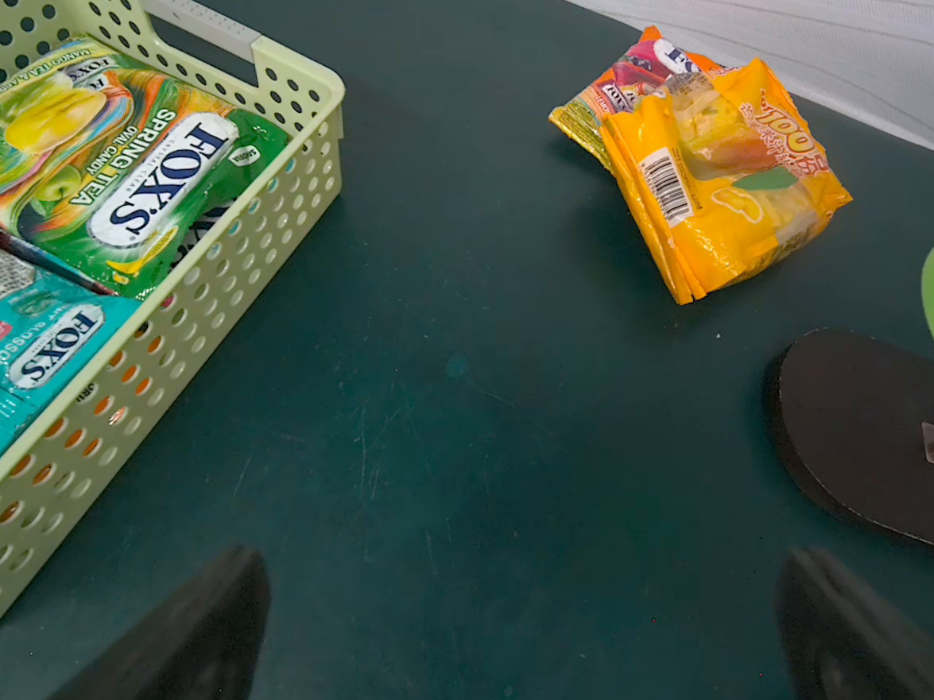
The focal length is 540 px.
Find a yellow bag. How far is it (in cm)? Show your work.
Pixel: (721, 165)
Edge pixels: (666, 80), (771, 263)
Apparent size = √((771 − 666)² + (263 − 80)²) = 211 px
True size ≈ 14.8 cm
Distance = focal length × true size / apparent size = 540 × 14.8 / 211 = 37.9 cm
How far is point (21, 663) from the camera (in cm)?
22.7
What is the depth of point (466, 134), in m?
0.434
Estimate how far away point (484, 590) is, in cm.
27.5
